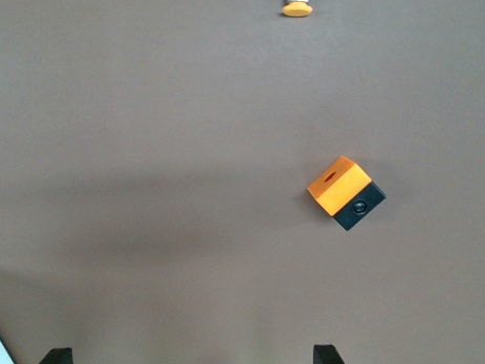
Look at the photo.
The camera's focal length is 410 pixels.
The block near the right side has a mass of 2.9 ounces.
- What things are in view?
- An orange and black block, part of a yellowish object at the top edge, dark gripper tips at the bottom edge, and a pale sliver in the bottom left corner.
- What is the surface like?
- It is a plain, smooth grey surface with soft shadows.
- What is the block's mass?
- 2.9 ounces
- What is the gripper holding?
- Nothing
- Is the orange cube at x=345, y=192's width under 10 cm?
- Yes
